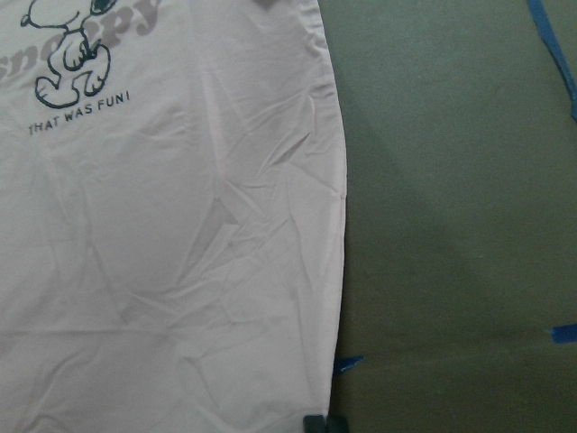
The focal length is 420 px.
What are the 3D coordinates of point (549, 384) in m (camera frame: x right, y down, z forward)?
(0.153, 0.100, 0.245)

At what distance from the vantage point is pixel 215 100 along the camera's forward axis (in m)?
0.342

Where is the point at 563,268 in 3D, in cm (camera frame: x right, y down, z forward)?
(17.0, 3.3, 25.9)

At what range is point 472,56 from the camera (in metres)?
0.310

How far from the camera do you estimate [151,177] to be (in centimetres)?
33.7

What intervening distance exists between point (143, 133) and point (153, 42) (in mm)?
88

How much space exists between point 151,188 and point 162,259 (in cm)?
6.0

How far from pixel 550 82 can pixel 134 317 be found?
34.3cm

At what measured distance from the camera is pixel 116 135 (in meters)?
0.357

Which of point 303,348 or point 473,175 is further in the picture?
point 473,175

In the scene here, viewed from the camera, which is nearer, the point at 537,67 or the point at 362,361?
the point at 362,361

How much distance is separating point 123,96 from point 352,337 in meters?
0.280

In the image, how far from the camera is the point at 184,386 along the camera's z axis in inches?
11.16

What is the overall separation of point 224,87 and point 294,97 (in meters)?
0.060

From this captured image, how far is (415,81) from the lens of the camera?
315mm

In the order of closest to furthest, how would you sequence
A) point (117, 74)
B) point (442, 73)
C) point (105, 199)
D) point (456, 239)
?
point (456, 239)
point (442, 73)
point (105, 199)
point (117, 74)

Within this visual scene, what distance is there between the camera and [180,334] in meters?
0.298

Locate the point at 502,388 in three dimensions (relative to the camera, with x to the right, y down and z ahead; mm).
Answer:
(128, 104, 250)

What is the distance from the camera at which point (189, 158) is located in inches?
13.10

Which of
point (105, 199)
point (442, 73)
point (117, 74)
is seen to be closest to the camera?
point (442, 73)

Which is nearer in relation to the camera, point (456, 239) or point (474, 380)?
point (474, 380)

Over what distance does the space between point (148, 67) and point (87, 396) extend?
27.3cm

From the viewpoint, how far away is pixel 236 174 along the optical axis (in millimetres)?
321
